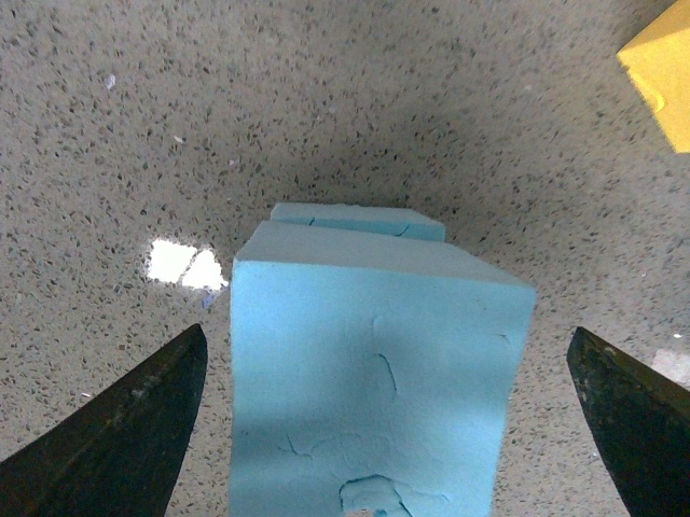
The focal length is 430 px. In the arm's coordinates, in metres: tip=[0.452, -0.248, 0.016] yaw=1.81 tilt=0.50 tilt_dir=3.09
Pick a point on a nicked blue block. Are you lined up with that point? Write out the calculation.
Nicked blue block: at (377, 344)
Spot straight below the gripper: (387, 342)
Offset right in the picture ≈ -0.006 m
Offset up in the picture ≈ 0.004 m
Picture right, in the arm's axes = (cos(yaw), sin(yaw)) = (cos(1.81), sin(1.81)) = (-0.237, 0.972)
Picture up, in the arm's axes = (-sin(yaw), cos(yaw)) = (-0.972, -0.237)
Move = offset right × picture right + offset up × picture up = -0.006 × (-0.237, 0.972) + 0.004 × (-0.972, -0.237) = (-0.002, -0.007) m
Goal = tip + move = (0.452, -0.248) + (-0.002, -0.007) = (0.450, -0.255) m
Length of the move = √((-0.002)² + (-0.007)²) = 0.007 m
Lined up (within 0.02 m)? 0.007 < 0.02, so yes
